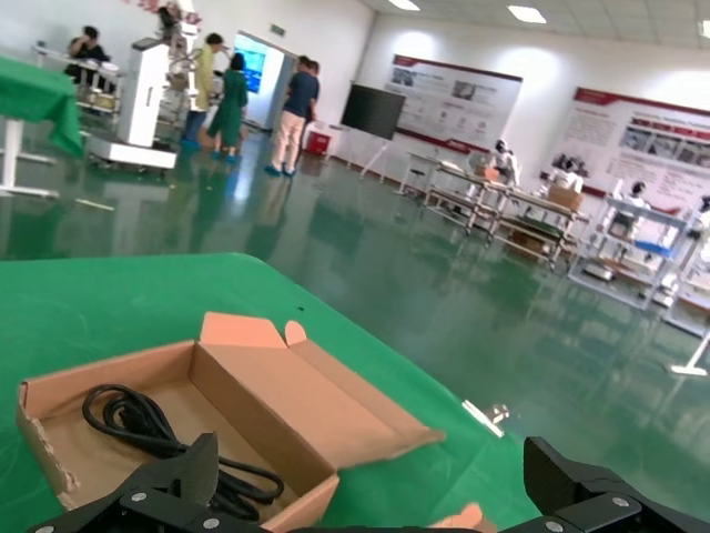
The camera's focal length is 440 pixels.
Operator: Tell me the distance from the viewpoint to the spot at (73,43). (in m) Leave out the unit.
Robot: 4.9
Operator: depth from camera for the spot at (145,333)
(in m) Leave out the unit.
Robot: 0.6
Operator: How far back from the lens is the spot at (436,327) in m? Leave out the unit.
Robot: 2.5
